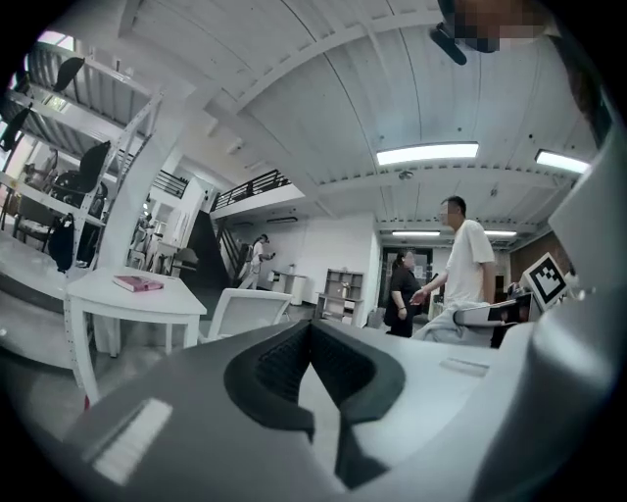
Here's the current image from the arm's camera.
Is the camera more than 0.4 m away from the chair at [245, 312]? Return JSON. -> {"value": true}
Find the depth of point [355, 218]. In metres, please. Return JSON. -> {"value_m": 3.73}
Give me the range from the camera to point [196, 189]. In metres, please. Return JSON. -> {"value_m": 3.25}
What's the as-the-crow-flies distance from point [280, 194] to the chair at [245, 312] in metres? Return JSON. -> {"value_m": 3.20}
